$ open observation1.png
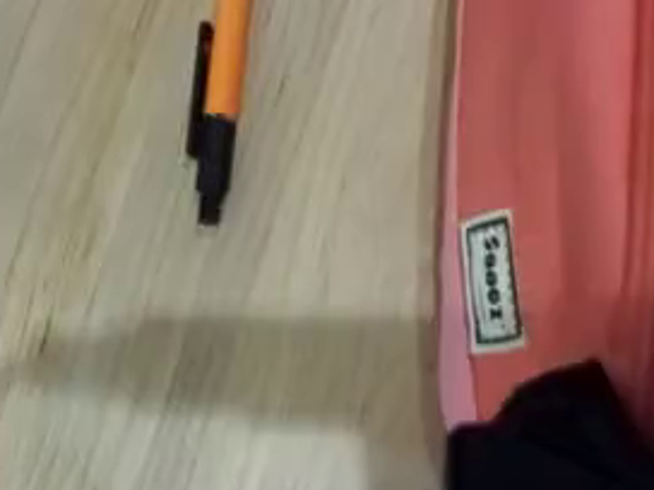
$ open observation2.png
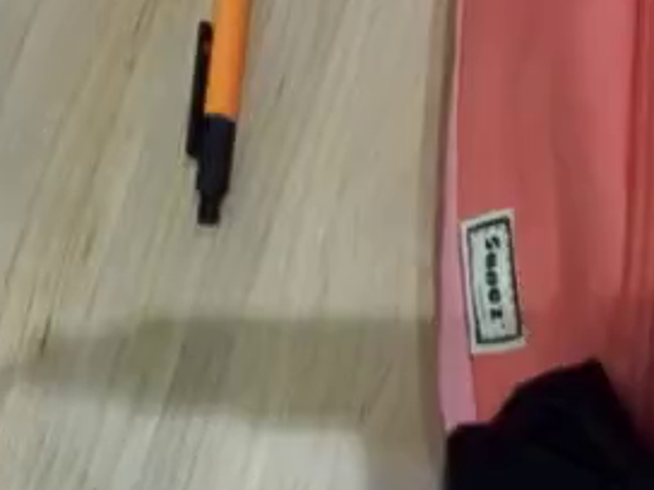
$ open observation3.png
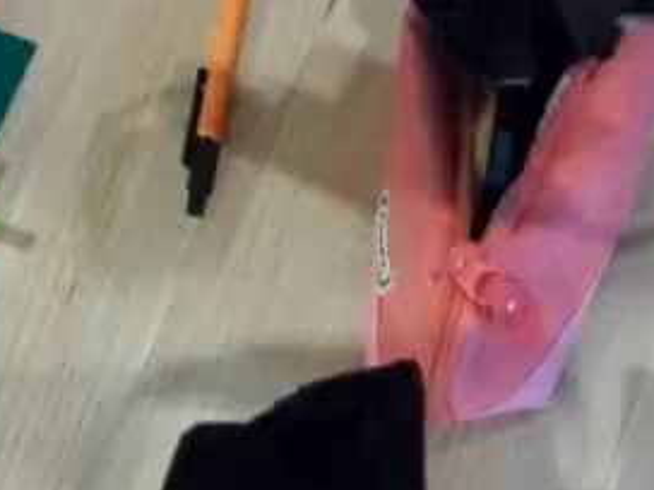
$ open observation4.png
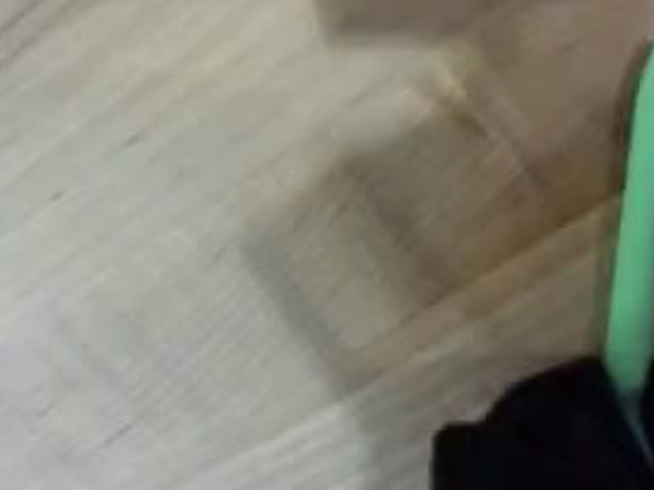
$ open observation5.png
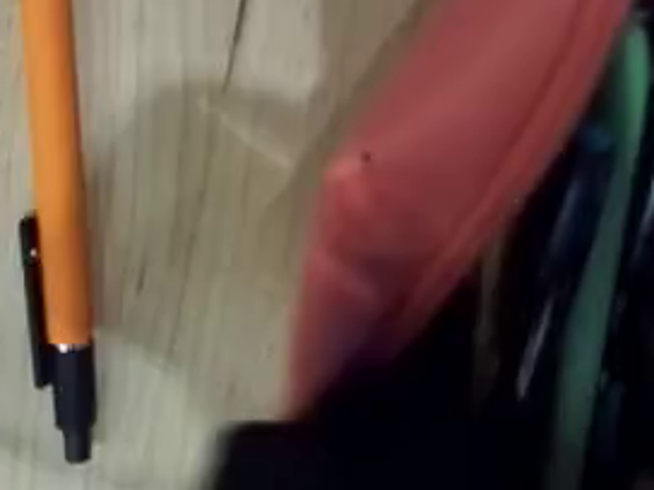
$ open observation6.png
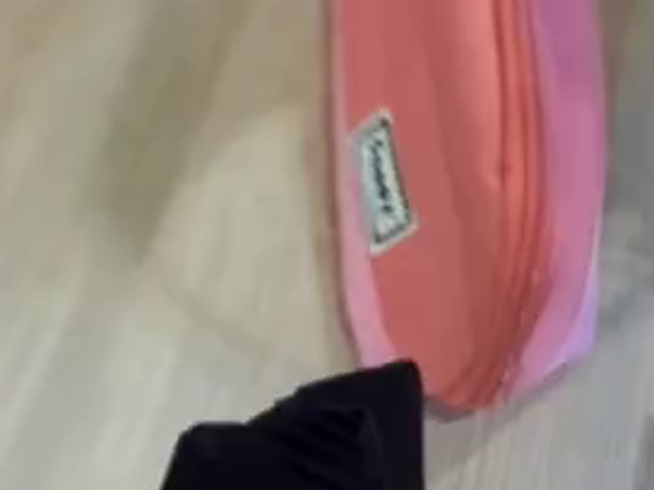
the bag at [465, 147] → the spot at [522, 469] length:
11 cm
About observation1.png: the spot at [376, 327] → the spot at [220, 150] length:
7 cm
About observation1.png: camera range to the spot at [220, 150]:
28 cm
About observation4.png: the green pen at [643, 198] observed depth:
18 cm
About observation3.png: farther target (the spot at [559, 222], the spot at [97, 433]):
the spot at [97, 433]
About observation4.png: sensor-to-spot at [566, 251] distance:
19 cm
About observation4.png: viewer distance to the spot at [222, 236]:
20 cm
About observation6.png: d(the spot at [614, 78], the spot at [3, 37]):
22 cm
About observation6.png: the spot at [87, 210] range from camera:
29 cm
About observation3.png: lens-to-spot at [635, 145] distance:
31 cm
